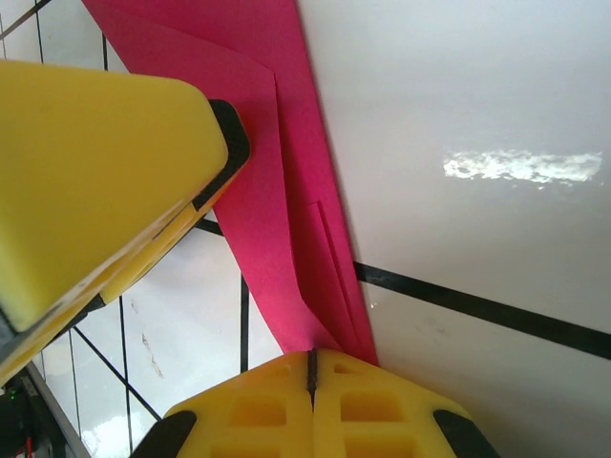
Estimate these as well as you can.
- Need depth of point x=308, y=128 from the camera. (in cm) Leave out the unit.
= 8.6
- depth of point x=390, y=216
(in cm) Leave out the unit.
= 7.8
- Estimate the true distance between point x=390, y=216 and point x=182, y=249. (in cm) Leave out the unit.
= 8.8
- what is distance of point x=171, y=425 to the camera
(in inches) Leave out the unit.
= 2.4
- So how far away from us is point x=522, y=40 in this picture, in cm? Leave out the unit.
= 5.8
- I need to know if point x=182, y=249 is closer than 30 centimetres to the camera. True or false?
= True
